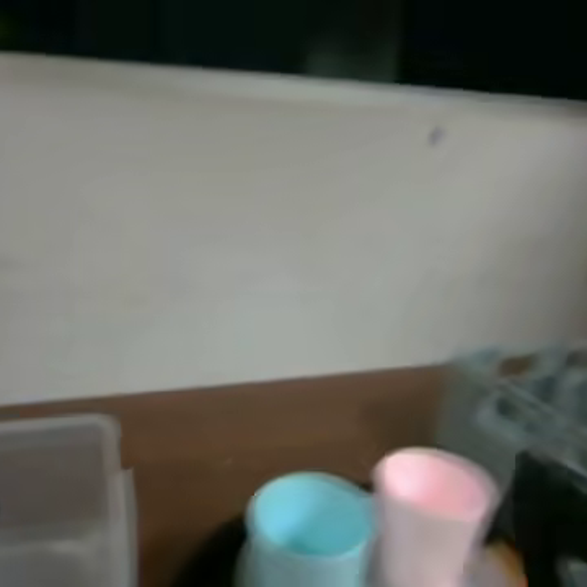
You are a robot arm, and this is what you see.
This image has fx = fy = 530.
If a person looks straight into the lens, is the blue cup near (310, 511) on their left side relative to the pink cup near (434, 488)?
no
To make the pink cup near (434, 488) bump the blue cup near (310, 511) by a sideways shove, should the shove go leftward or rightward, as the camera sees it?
leftward
